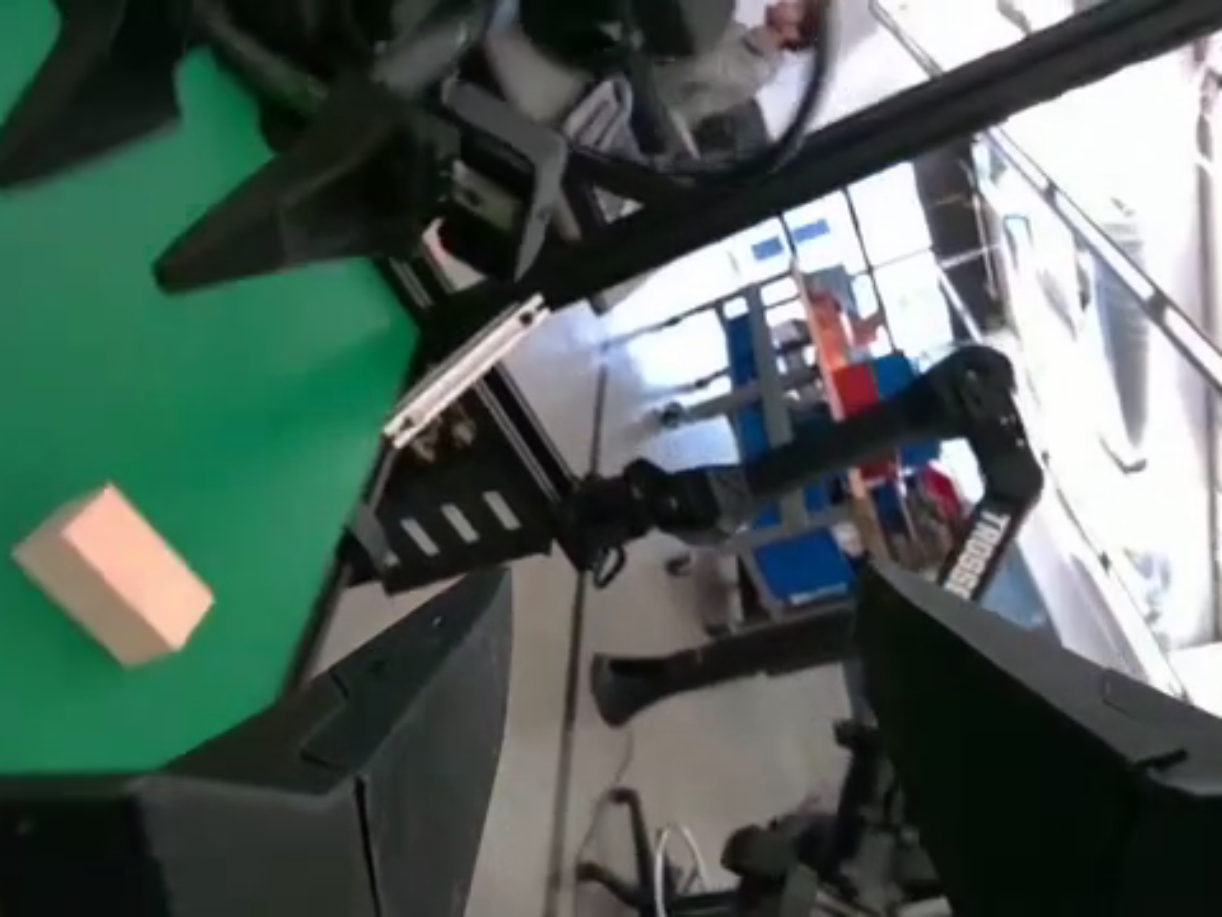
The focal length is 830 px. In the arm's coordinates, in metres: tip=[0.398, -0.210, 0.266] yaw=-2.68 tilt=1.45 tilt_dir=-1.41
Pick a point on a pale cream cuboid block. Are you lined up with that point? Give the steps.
Pale cream cuboid block: pixel (98, 559)
Where the gripper would land if lowered vertically: left of the picture
Offset right in the picture ~ 0.036 m
Offset up in the picture ~ 0.134 m
Picture right, in the arm's axes = (cos(yaw), sin(yaw)) = (cos(-2.68), sin(-2.68)) = (-0.895, -0.445)
Picture up, in the arm's axes = (-sin(yaw), cos(yaw)) = (0.445, -0.895)
Move = offset right * picture right + offset up * picture up = 0.036 * (-0.895, -0.445) + 0.134 * (0.445, -0.895) = (0.027, -0.136) m
Target = tip + move = (0.398, -0.210) + (0.027, -0.136) = (0.425, -0.346) m
Length of the move = sqrt(0.027**2 + (-0.136)**2) = 0.139 m
Lined up (within 0.02 m)? 0.139 >= 0.02, so no
